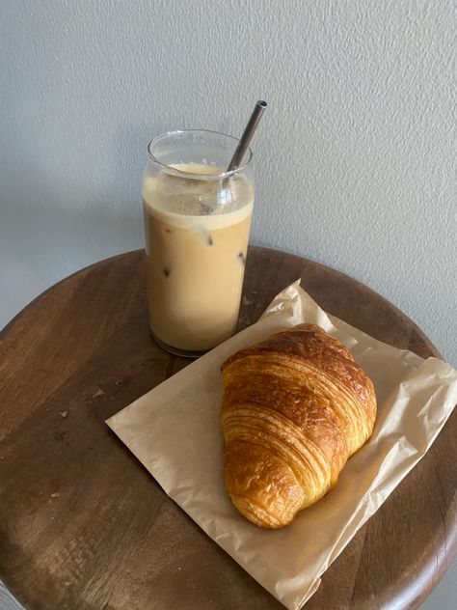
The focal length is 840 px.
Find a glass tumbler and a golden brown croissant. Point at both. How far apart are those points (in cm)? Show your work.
Glass tumbler: at (195, 237), depth: about 52.8 cm
Golden brown croissant: at (291, 421), depth: about 48.0 cm
Gap in the image plane: about 12.2 cm
Depth gap = 52.8 - 48.0 = 4.8 cm
Straight-line distance = sqrt(gap in the image plane^2 + depth gap^2) = sqrt(12.2^2 + 4.8^2) = 13.1 cm
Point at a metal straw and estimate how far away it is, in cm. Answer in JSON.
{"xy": [247, 135], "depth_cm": 51.5}
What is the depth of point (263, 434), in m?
0.482
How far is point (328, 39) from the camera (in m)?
0.561
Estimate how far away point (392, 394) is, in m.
0.539
